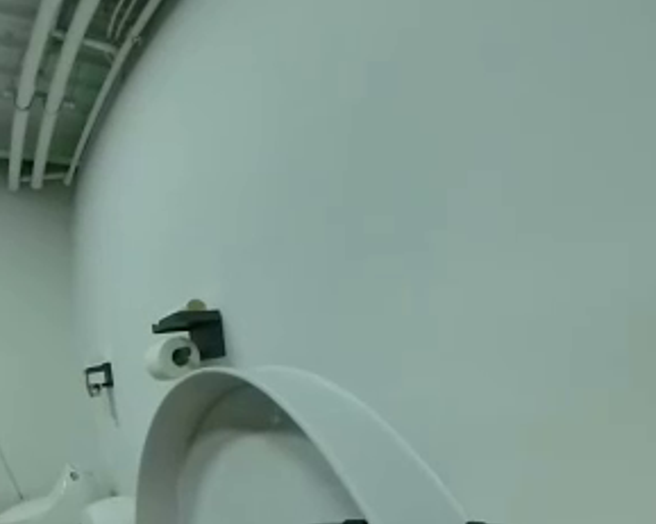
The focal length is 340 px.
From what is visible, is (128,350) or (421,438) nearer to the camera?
(421,438)

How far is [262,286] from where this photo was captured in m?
0.629

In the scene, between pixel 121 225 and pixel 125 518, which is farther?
pixel 121 225

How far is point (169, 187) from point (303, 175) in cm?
58.9

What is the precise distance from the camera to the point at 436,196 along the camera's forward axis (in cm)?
40.3

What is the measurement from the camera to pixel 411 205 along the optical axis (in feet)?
1.399

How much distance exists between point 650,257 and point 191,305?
75.5 centimetres

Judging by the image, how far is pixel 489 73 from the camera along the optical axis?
374 millimetres

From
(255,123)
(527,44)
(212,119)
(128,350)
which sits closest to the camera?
(527,44)

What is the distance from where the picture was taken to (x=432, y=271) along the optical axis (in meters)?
0.395

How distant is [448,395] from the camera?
0.358m

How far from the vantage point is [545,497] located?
254 millimetres

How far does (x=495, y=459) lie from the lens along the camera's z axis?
11.94 inches

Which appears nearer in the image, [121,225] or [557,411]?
[557,411]

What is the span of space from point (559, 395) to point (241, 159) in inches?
27.25

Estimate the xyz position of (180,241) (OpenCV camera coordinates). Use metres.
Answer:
(-0.379, -0.062, 0.902)

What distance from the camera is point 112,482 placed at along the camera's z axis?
165.5 cm

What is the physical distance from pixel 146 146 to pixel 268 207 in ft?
2.788

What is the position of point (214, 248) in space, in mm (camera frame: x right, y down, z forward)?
(-246, -34, 767)

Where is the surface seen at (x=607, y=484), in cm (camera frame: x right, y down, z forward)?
(27.2, 21.0, 21.4)

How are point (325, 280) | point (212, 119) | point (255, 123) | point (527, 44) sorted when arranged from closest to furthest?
point (527, 44), point (325, 280), point (255, 123), point (212, 119)

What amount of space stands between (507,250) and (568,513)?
0.986 feet

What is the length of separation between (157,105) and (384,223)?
111.7 cm
